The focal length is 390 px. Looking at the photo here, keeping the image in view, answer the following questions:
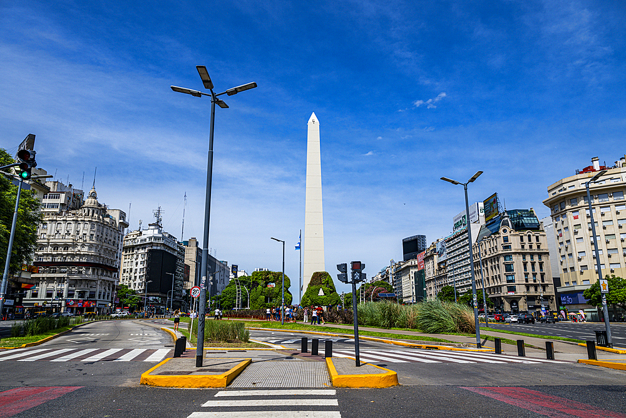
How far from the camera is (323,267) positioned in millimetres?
51062

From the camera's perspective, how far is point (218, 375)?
801 cm

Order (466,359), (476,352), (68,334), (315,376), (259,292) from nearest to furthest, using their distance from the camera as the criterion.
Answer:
(315,376)
(466,359)
(476,352)
(68,334)
(259,292)

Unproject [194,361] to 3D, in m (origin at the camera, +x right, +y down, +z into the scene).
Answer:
(-2.99, 3.87, 9.90)

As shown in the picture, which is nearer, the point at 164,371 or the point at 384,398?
the point at 384,398

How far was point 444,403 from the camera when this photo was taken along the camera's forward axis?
6570mm

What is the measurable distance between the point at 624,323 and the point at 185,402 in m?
58.0

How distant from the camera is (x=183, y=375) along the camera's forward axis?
26.2 feet

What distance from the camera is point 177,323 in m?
29.2

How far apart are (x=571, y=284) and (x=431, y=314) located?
2581 inches

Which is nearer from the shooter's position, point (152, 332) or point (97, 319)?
point (152, 332)

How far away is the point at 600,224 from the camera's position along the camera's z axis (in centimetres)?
7394

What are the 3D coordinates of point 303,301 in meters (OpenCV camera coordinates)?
(-1.24, 11.82, 49.88)

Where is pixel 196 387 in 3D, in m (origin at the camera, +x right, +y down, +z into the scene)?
(-2.34, 3.57, 7.82)

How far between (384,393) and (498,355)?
10.7m

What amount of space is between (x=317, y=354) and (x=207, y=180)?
768 cm

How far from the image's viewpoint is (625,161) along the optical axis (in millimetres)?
78750

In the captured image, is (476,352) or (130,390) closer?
(130,390)

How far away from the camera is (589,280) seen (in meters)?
72.2

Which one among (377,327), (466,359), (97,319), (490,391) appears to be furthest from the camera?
(97,319)

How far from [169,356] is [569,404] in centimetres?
1204

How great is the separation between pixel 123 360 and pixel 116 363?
691mm

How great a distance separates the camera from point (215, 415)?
5633mm
